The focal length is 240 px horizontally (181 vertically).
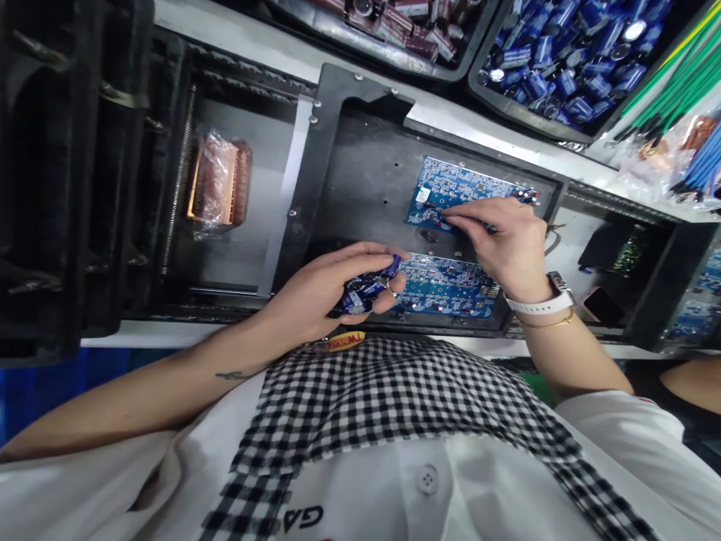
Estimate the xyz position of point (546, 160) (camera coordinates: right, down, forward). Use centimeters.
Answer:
(22.8, -17.9, 25.7)

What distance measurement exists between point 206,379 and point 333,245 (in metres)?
0.172

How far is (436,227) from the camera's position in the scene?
0.260 m

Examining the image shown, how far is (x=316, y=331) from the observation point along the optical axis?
192 mm

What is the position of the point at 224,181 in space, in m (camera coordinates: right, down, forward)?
(-0.156, -0.138, 0.299)

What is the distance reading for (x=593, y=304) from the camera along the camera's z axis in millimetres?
481

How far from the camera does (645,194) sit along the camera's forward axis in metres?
0.282

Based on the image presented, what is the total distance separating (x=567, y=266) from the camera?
0.446 meters

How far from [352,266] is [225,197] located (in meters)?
0.228

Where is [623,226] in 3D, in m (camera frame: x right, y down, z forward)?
(0.507, -0.113, 0.387)

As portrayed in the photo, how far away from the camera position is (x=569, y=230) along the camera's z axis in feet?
1.391

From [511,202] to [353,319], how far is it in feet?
0.690

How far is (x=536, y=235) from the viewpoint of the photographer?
18.6 centimetres

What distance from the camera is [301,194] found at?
0.195m

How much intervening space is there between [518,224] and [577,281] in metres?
0.444

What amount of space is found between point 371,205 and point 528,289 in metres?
0.194

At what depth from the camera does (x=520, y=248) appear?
192 millimetres

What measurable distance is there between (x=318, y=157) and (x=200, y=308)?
248 mm
